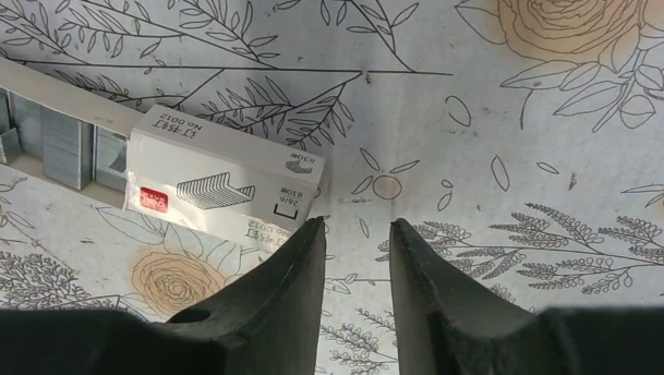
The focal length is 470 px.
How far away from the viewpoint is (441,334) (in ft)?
0.201

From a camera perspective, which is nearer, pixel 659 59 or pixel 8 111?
pixel 659 59

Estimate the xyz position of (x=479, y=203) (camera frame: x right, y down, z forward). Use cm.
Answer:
(4.7, 0.5, 14.7)

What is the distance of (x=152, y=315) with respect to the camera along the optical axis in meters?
0.205

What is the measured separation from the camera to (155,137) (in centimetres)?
13.4

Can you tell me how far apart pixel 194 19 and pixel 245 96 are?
0.082ft

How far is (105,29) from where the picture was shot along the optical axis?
0.444 feet

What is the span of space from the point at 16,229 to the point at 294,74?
133 millimetres

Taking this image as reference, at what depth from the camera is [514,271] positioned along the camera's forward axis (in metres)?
0.161

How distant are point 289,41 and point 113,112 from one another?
0.187 ft

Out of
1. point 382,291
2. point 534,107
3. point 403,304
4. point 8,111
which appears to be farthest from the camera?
point 382,291

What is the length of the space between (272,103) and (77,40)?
0.193ft

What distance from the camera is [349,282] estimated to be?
17.6 centimetres

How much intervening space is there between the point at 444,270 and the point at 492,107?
5.5 cm

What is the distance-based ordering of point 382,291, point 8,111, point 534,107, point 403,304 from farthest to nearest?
1. point 382,291
2. point 8,111
3. point 534,107
4. point 403,304

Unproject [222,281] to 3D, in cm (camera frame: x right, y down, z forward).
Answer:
(-4.2, 3.6, 18.7)

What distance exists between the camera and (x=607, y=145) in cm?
12.9

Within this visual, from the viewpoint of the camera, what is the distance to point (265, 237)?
0.481 feet

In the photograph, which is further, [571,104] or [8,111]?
[8,111]

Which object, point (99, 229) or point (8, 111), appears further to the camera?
point (99, 229)

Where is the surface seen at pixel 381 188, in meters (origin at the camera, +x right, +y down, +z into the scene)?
(0.016, 0.000, 0.150)

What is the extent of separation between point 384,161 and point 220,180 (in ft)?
0.161

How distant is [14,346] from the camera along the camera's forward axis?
3.3 centimetres
